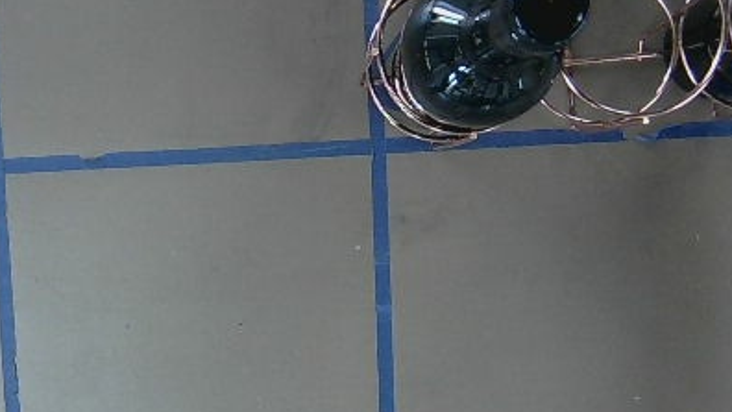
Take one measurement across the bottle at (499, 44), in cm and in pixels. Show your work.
Actual span ≈ 7.0 cm
Edges: (417, 3), (557, 74)
Span in the image = √((557 − 417)² + (74 − 3)²) = 157 px
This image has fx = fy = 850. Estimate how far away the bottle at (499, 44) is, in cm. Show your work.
Depth = focal length × actual span ÷ span in the image = 850 × 7.0 ÷ 157 = 37.9 cm
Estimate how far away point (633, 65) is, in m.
0.533
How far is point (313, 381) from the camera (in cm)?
55.5
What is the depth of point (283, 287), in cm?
55.1
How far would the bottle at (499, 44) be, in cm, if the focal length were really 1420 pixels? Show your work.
Depth = focal length × actual span ÷ span in the image = 1420 × 7.0 ÷ 157 = 63.3 cm
